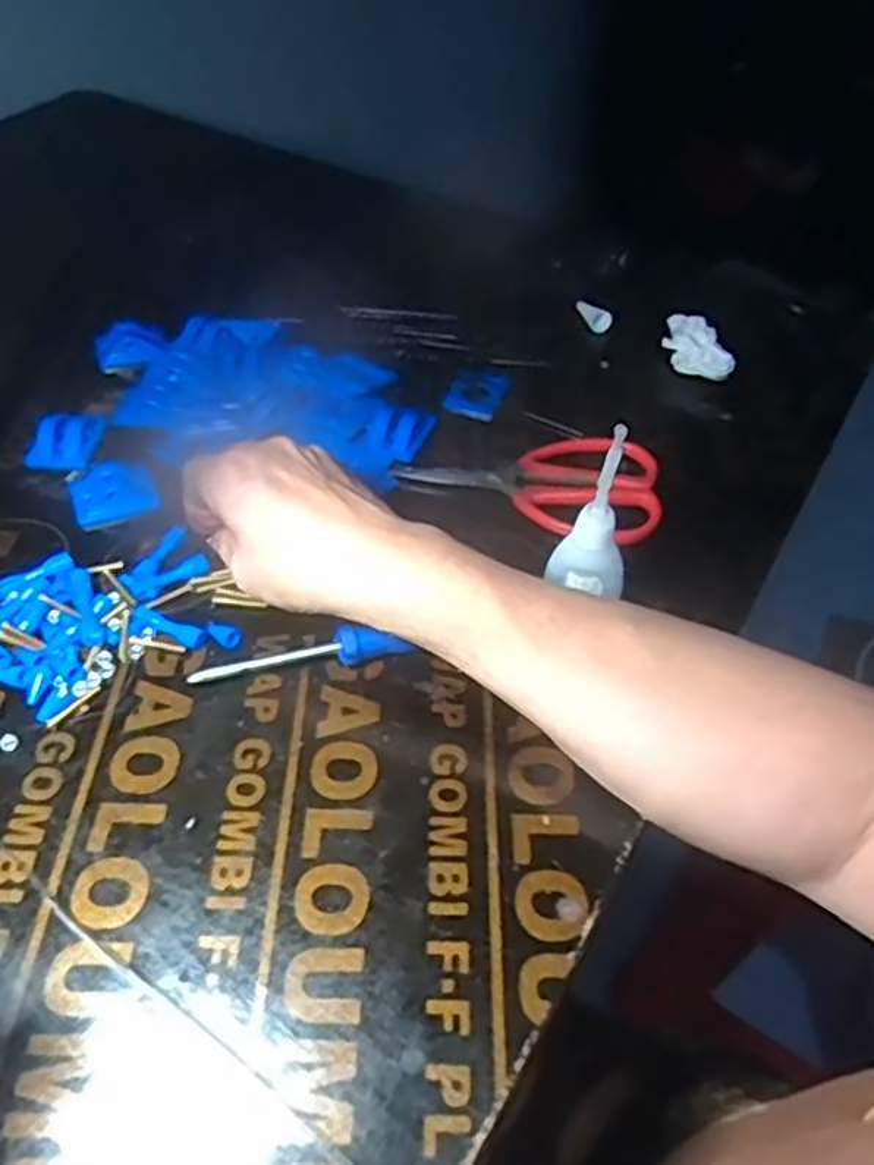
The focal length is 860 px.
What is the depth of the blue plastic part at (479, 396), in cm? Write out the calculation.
Opposite edges: (449, 385), (502, 401)
True size parallel to the image plane ≈ 3.4 cm
Size in the image = √((502 − 449)² + (401 − 385)²) = 55 px
Distance from the camera = focal length × true size / size in the image = 860 × 3.4 / 55 = 53.2 cm
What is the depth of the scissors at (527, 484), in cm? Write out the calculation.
Opposite edges: (395, 467), (661, 506)
True size parallel to the image plane ≈ 14.8 cm
Size in the image = √((661 − 395)² + (506 − 467)²) = 269 px
Distance from the camera = focal length × true size / size in the image = 860 × 14.8 / 269 = 47.3 cm
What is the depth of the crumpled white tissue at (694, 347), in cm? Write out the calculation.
Opposite edges: (669, 360), (735, 361)
True size parallel to the image plane ≈ 4.3 cm
Size in the image = √((735 − 669)² + (361 − 360)²) = 66 px
Distance from the camera = focal length × true size / size in the image = 860 × 4.3 / 66 = 56.0 cm
